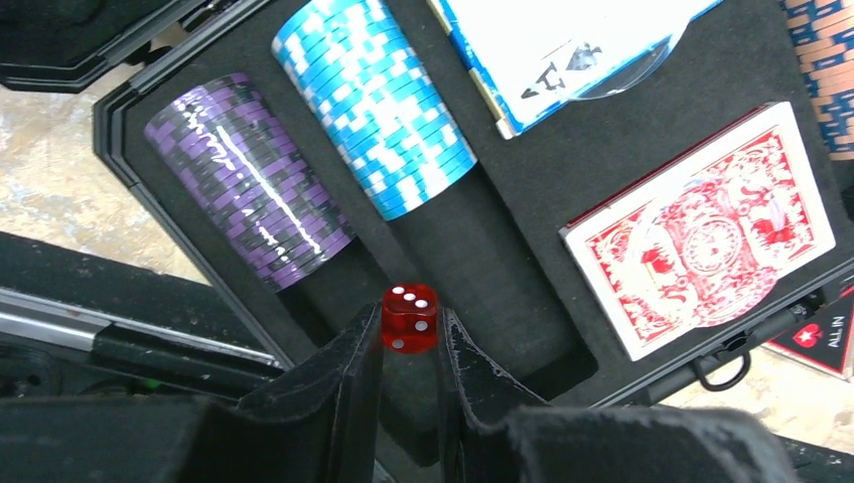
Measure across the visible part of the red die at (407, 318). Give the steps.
Actual span ≈ 1.6 cm
Opposite edges: (382, 318), (436, 318)
Span in pixels = 436 - 382 = 54 px
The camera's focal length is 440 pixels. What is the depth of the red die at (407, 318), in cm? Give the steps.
Depth = focal length × actual span / span in pixels = 440 × 1.6 / 54 = 13.0 cm
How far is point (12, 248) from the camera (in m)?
0.219
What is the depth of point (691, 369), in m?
0.225
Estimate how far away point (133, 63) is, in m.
0.146
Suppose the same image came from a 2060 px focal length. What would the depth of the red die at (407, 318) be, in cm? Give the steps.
Depth = focal length × actual span / span in pixels = 2060 × 1.6 / 54 = 61.0 cm
